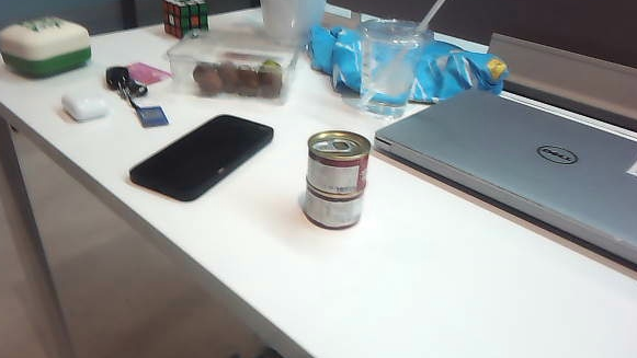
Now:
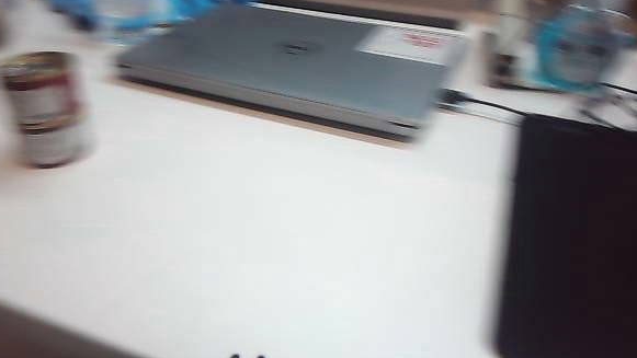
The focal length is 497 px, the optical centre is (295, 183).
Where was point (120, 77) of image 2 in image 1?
[375, 149]
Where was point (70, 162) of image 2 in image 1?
[347, 228]
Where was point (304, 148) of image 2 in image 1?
[563, 268]
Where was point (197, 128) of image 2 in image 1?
[452, 219]
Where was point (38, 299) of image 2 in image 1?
[330, 356]
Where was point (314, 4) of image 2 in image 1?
[559, 100]
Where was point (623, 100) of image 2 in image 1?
out of view
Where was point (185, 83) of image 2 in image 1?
[442, 171]
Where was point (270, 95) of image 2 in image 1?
[529, 203]
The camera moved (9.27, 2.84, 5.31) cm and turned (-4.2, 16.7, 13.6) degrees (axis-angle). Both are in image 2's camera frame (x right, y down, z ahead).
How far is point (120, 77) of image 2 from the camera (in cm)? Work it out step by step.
In image 1: (375, 149)
Lens distortion: small
With the camera's turn undone = (375, 149) rotated by (4.2, -16.7, -13.6) degrees = (216, 112)
Disparity in x = 216 - 120 = 96 px
Pixels from centre = 216 - 295 = -79 px
Depth = (focal length * move right - pixels from centre * move ahead) / disparity = (497 * 9.27 - (-79) * 5.31) / 96 = (4607.19 - (-419.49)) / 96 = 5026.68 / 96 = 52.4 cm
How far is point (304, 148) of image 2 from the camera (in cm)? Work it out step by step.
In image 1: (563, 268)
Lens distortion: small
With the camera's turn undone = (563, 268) rotated by (4.2, -16.7, -13.6) degrees = (404, 182)
Disparity in x = 404 - 304 = 100 px
Pixels from centre = 404 - 295 = 109 px
Depth = (focal length * move right - pixels from centre * move ahead) / disparity = (497 * 9.27 - 109 * 5.31) / 100 = (4607.19 - 578.79) / 100 = 4028.4 / 100 = 40.3 cm
